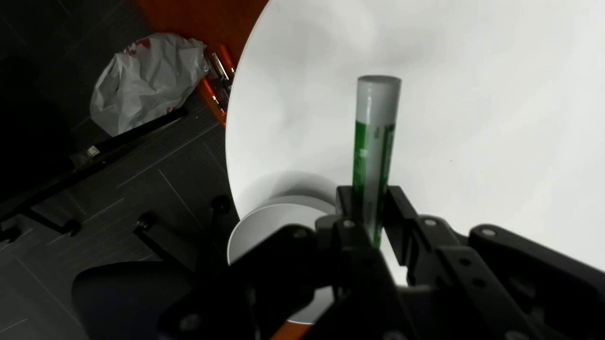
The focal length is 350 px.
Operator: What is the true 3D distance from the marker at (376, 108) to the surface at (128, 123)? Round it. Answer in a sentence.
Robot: The actual distance between the marker at (376, 108) and the surface at (128, 123) is close to 45 in.
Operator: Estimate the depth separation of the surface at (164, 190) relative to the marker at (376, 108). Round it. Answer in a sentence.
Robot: The surface at (164, 190) is more remote from the camera than the marker at (376, 108) by 52 in.
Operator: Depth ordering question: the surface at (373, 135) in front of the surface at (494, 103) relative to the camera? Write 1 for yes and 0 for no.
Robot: 1
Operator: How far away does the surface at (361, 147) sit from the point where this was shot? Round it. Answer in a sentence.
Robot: From where the picture was taken, the surface at (361, 147) is about 6 in away.
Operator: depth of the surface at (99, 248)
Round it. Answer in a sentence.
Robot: Looking through the camera, the surface at (99, 248) is about 65 in away.
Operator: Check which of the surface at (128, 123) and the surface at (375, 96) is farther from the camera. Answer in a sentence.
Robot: Comparing how far the surface at (128, 123) and the surface at (375, 96) are from the camera, the farther is the surface at (128, 123).
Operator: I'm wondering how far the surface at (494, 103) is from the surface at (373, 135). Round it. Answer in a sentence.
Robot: Measured point to point, the surface at (373, 135) and the surface at (494, 103) are 11 in apart.
